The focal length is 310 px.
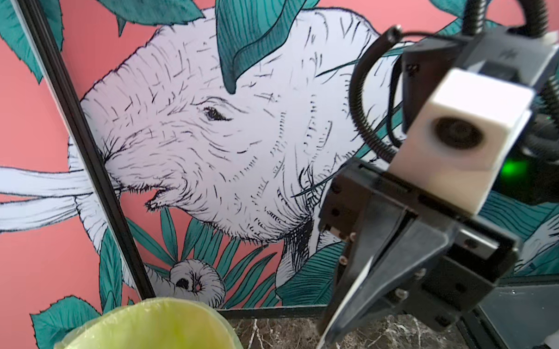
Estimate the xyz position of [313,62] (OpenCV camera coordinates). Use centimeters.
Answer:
(5.2, -18.6, 61.0)

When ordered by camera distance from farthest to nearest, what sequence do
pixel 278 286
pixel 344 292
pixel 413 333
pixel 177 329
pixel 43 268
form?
pixel 278 286 → pixel 413 333 → pixel 43 268 → pixel 177 329 → pixel 344 292

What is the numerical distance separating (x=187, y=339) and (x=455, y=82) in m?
0.43

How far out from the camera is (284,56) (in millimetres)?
606

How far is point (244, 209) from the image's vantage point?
730 millimetres

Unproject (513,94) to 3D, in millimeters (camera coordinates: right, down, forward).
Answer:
(85, -27, 143)

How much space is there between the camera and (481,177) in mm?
181

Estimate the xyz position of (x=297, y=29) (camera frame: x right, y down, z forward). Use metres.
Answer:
(0.022, -0.234, 0.590)

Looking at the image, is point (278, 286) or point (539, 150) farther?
point (278, 286)

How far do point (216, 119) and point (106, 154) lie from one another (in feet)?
0.95

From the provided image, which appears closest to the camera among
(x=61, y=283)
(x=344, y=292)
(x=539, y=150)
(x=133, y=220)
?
(x=344, y=292)

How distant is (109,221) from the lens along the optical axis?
2.381 ft

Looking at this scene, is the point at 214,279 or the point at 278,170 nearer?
the point at 278,170

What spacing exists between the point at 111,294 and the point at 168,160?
350 millimetres

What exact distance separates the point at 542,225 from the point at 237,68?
676mm

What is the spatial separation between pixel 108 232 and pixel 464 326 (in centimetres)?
80.8

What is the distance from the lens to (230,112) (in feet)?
2.12

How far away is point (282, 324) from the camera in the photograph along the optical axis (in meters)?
0.73

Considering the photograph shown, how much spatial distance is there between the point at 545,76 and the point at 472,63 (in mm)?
25

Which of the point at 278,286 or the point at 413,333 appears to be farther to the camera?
the point at 278,286

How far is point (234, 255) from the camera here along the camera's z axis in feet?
2.57

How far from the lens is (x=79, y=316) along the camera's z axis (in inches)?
22.65

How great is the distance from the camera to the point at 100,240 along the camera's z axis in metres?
0.68
